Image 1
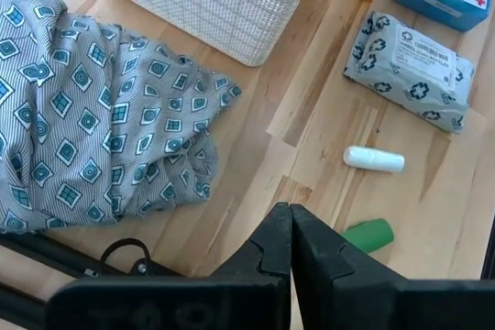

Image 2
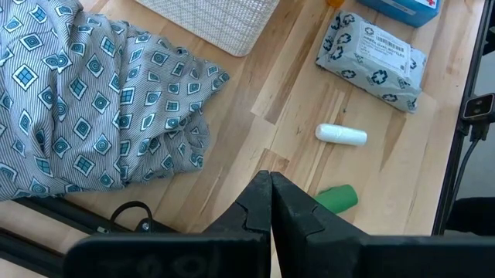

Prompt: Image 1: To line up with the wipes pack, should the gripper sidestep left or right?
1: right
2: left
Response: 1: right

